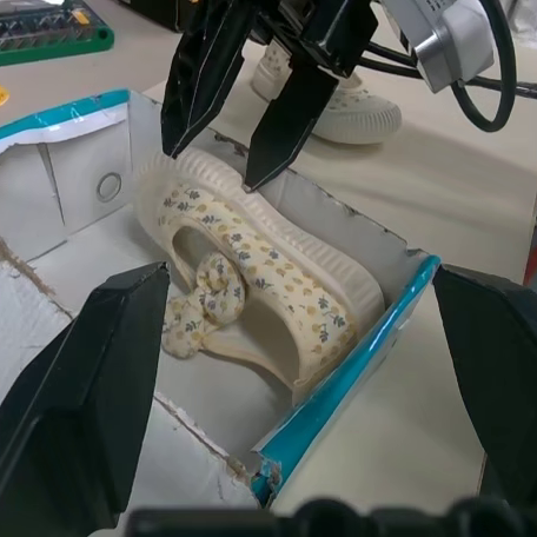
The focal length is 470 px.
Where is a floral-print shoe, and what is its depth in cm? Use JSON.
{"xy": [245, 260], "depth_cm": 23.2}
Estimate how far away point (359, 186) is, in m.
0.390
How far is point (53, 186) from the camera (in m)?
0.272
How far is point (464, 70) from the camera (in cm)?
17.7
